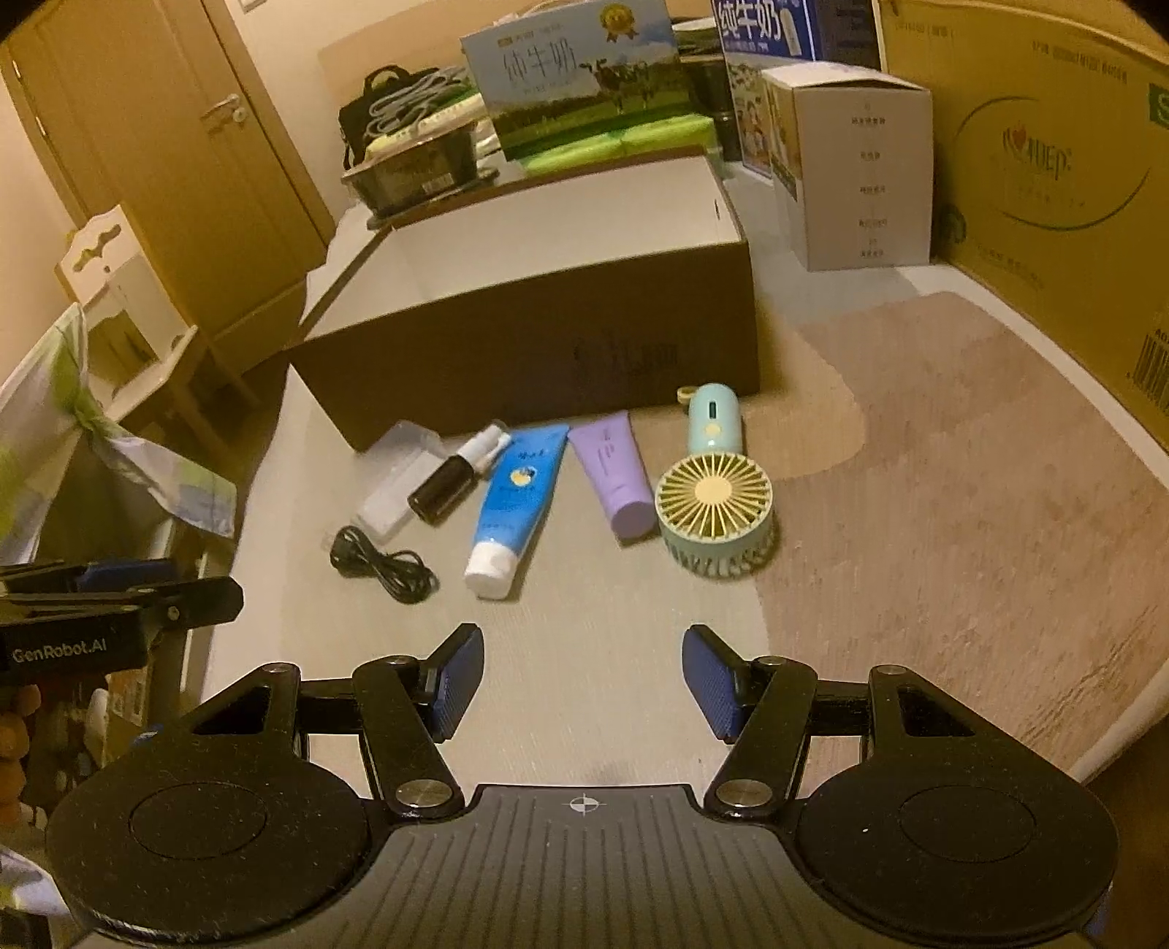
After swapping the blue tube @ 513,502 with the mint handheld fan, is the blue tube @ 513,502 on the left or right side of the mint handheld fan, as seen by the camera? Right
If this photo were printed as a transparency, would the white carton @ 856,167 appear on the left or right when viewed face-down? Left
